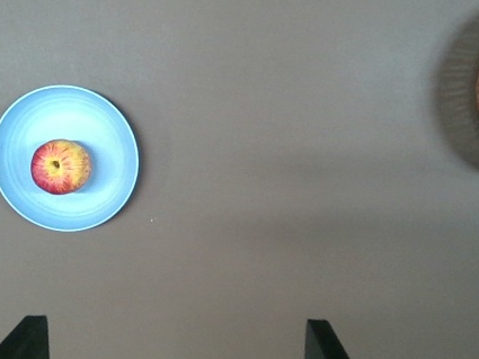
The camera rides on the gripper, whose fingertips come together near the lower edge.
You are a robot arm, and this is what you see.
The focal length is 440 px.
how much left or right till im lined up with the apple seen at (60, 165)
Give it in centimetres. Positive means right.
-17.3

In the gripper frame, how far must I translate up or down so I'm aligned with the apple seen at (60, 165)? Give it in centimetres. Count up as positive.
4.5

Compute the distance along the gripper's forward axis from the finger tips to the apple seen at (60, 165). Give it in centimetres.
39.1

